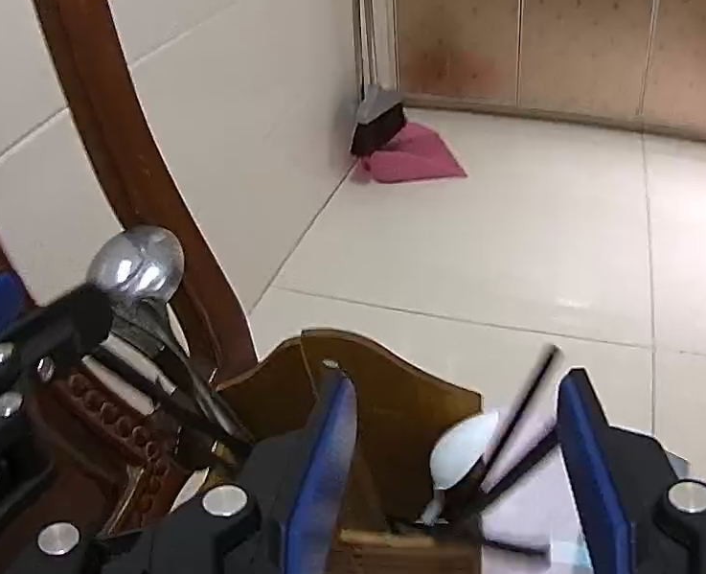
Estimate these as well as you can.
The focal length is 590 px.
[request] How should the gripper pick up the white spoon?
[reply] Grip it gently by the handle and lift it straight up so it clears the other utensils.
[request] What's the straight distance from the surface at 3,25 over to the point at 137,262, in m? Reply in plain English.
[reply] 0.454m or so.
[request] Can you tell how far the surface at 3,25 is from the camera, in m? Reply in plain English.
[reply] That's 0.538m.
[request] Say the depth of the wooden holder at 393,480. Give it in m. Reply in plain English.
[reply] Maybe 0.318m.
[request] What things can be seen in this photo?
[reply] A carved wooden chair, a wooden holder, a shiny metal ladle, a white spoon, dark sticks, a broom, a pink dustpan and a tiled floor are in view, along with the gripper.
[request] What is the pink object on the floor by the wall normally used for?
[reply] Collecting swept-up dirt
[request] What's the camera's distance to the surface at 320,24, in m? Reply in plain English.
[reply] About 1.203m from the camera.
